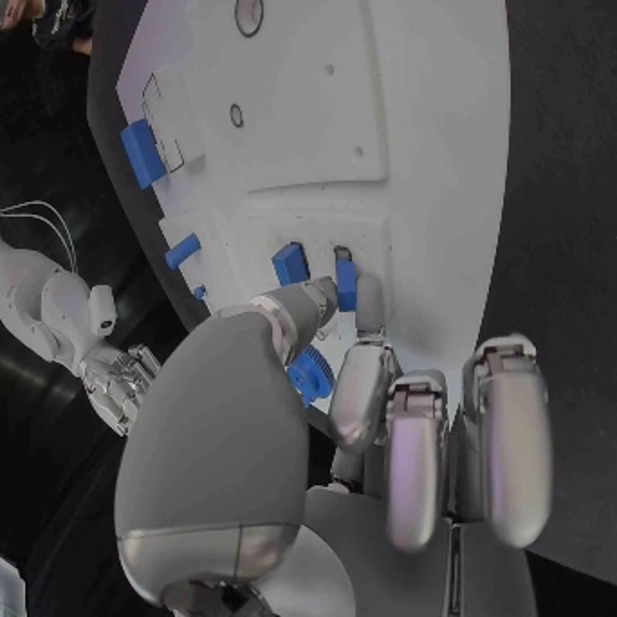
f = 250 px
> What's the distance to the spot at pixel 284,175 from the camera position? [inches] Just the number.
5.4
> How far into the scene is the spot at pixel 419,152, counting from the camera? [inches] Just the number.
3.5
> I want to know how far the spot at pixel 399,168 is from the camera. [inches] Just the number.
3.9
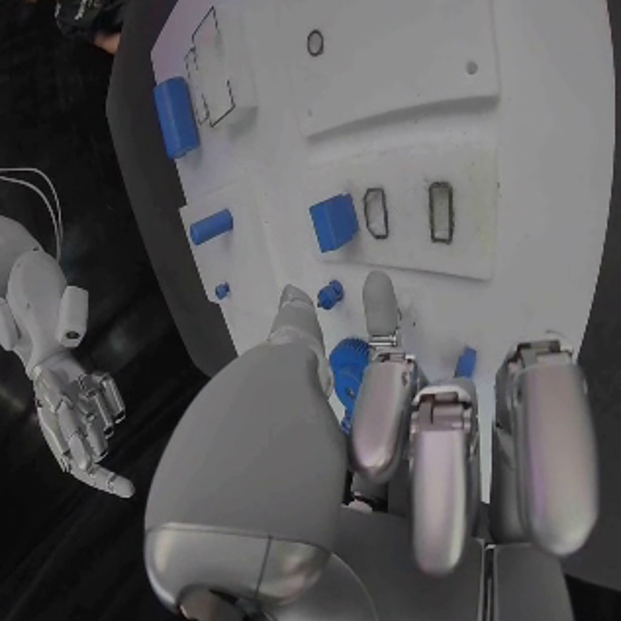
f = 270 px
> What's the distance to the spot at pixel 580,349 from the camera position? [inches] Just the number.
3.5
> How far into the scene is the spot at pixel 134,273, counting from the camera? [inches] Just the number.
36.5
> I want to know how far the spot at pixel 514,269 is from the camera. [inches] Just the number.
4.2
